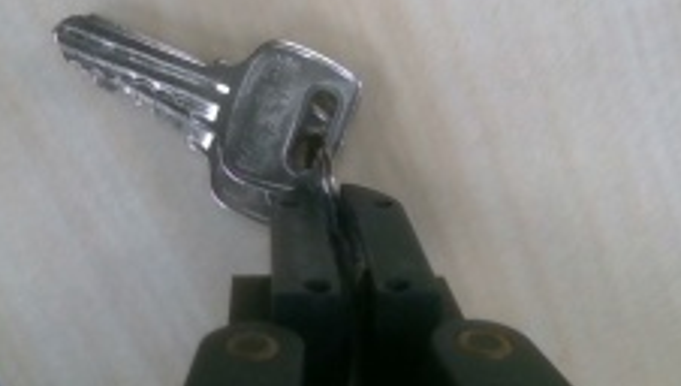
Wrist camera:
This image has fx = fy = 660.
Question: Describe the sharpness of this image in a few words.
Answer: Low resolution and somewhat blurry.

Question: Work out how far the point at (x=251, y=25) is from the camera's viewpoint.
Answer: 4.5 inches.

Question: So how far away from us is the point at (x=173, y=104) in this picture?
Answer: 4.6 inches.

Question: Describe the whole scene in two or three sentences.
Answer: A silver metal key lies at an angle on a pale surface with faint streaks. A dark two-fingered gripper reaches in from the bottom edge, with its fingertips close together around a thin metal ring at the key's head. Nothing else stands out on the surface.

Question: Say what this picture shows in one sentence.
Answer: The picture shows a dark gripper at the head of a silver key on a light, faintly streaked surface.

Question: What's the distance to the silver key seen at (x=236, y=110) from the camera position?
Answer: 4.6 inches.

